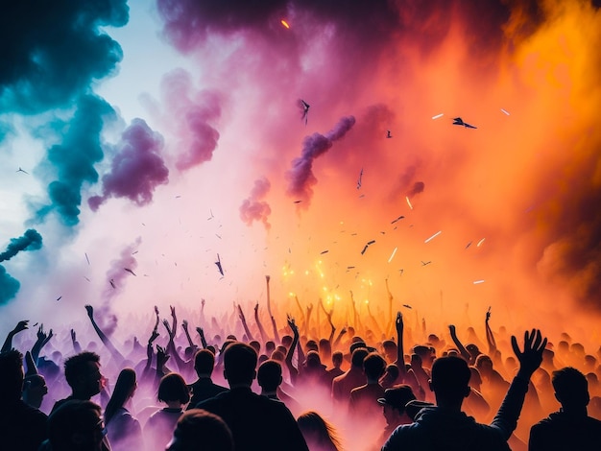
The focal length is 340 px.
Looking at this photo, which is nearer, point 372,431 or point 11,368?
point 11,368

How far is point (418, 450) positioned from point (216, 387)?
2.45m

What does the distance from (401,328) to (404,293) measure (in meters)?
36.2

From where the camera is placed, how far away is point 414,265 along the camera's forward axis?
122 feet

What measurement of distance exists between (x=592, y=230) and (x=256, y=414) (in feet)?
105

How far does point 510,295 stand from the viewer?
93.9 ft

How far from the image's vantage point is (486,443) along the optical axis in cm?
219

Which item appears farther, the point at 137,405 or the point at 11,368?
the point at 137,405

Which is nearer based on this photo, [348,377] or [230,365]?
[230,365]

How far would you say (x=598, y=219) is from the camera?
25.4 metres

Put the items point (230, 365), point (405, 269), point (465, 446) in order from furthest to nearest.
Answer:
point (405, 269) → point (230, 365) → point (465, 446)

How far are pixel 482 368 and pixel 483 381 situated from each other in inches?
8.8

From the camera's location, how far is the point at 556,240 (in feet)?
89.6

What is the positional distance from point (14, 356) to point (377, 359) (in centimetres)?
392

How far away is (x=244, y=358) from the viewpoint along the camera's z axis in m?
2.73

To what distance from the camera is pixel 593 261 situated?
80.3 feet

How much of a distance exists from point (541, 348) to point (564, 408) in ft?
2.53

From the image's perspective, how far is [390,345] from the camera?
7.69m

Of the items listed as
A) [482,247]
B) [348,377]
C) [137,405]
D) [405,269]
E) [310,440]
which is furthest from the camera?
[405,269]

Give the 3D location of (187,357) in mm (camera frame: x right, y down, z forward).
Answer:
(-2777, 3250, 8344)

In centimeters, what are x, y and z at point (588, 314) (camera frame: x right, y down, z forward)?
(2039, 628, 2395)

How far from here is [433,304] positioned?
3544 cm

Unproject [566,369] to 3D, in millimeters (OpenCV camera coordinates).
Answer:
(2360, 1280, 3002)
